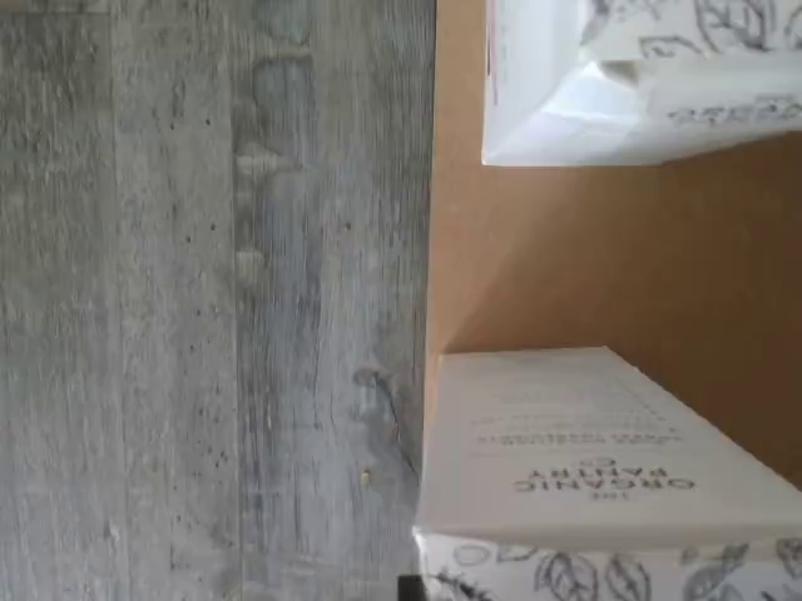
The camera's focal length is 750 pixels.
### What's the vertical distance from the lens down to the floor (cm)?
Approx. 36.5 centimetres

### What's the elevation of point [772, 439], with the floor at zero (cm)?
Approx. 8.1 centimetres

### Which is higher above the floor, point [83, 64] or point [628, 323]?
Point [628, 323]

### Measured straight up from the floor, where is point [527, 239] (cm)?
Approx. 7.4 centimetres

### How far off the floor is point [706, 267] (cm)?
Approx. 7.9 centimetres

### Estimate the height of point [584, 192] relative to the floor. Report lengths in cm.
Approx. 7.5 centimetres

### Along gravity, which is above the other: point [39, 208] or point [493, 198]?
Point [493, 198]

